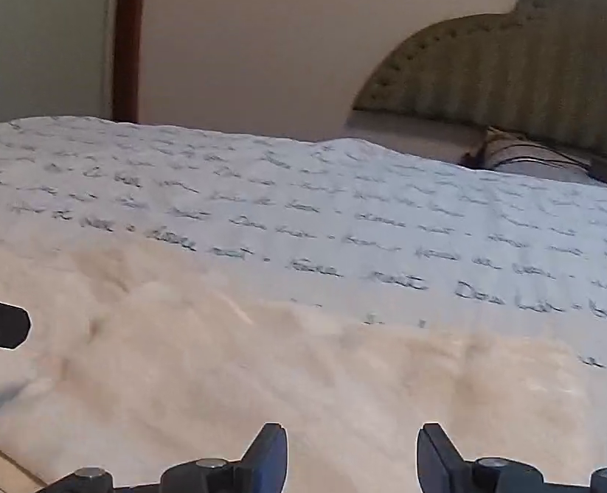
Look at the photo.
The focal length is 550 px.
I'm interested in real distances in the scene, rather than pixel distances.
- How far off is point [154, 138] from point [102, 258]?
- 50.2 centimeters
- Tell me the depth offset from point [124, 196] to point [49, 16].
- 80.8 centimeters
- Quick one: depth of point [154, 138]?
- 82.8 centimeters
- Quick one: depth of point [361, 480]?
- 22.3 centimeters
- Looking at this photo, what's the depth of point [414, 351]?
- 31.8 centimeters
